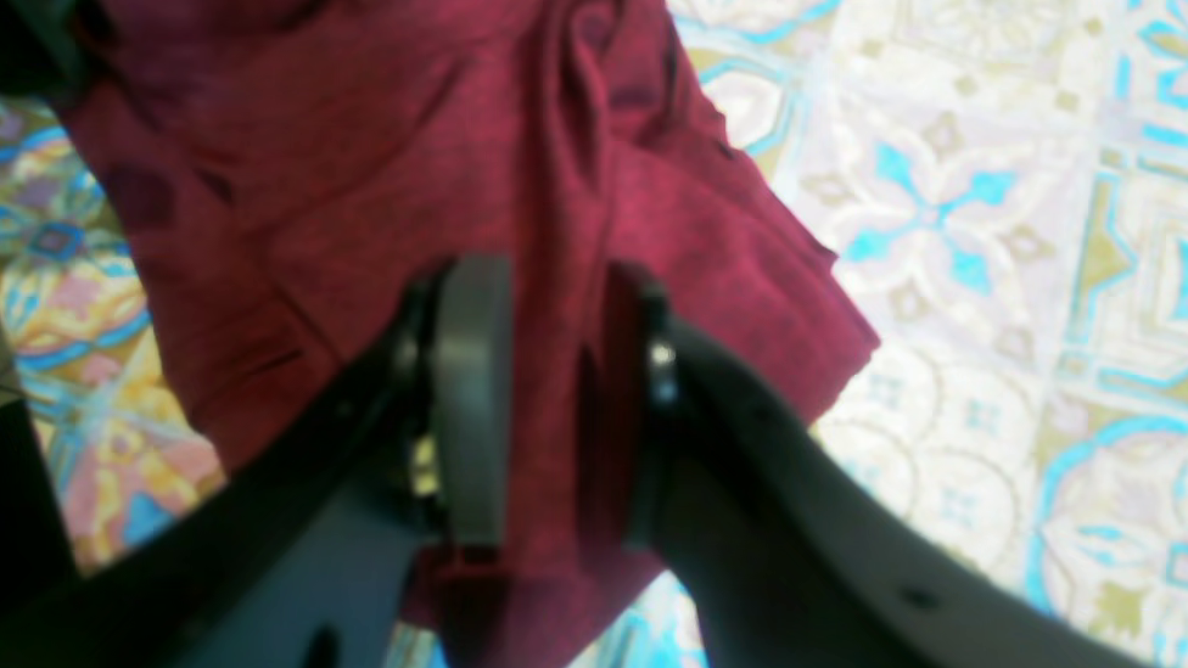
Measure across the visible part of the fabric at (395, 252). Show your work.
Real size ~ 18.9 cm
Opposite edges: (168, 377), (698, 86)
Apparent size = sqrt((698 - 168)**2 + (377 - 86)**2) = 605 px
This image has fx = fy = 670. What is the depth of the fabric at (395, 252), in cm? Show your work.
Depth = focal length * real size / apparent size = 670 * 18.9 / 605 = 20.9 cm
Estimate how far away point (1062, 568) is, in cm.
18.9
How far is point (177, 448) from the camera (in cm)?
20.6
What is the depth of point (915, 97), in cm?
22.5
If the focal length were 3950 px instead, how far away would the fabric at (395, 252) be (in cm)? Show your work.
Depth = focal length * real size / apparent size = 3950 * 18.9 / 605 = 123.4 cm
